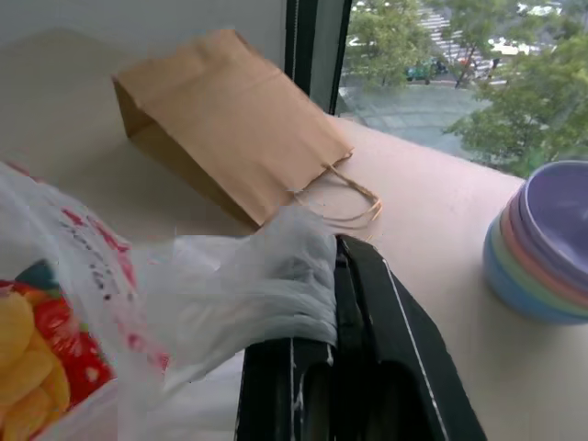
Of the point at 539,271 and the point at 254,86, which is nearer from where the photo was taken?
the point at 539,271

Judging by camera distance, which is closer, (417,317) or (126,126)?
(417,317)

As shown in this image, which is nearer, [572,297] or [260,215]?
[572,297]

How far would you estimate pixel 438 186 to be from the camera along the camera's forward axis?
1.325ft

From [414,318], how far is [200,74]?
401 mm

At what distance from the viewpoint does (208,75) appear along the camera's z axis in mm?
403

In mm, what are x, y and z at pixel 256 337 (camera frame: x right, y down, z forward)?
(-5, 20, 60)

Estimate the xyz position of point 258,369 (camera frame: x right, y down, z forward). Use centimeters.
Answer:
(-0.5, 2.3, 5.6)

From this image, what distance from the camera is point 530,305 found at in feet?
0.899

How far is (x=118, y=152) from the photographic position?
1.460ft

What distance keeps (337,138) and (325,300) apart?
14.82 inches

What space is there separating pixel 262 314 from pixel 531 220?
0.849 feet

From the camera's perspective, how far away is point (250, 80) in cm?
41.4

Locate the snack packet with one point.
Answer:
(32, 368)

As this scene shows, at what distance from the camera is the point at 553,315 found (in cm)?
26.9

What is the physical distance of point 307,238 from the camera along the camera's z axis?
79 millimetres

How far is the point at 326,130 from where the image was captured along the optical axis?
16.47 inches

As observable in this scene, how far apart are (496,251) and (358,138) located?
22.3 cm
